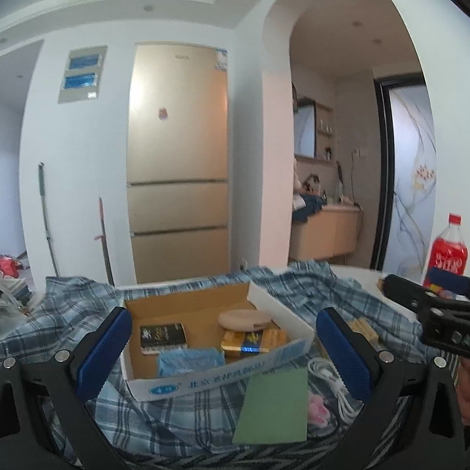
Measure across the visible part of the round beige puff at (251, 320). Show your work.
Actual size ≈ 8.1 cm
Endpoints: (217, 320), (272, 320)
Size in pixels = 272 − 217 = 55 px
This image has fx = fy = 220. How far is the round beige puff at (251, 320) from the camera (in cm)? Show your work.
Distance from the camera = focal length × actual size / size in pixels = 220 × 8.1 / 55 = 32.4 cm
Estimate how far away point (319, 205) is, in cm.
143.9
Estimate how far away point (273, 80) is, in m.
1.15
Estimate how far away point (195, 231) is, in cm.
115.4
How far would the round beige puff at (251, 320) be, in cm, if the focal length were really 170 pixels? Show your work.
Distance from the camera = focal length × actual size / size in pixels = 170 × 8.1 / 55 = 25.0 cm
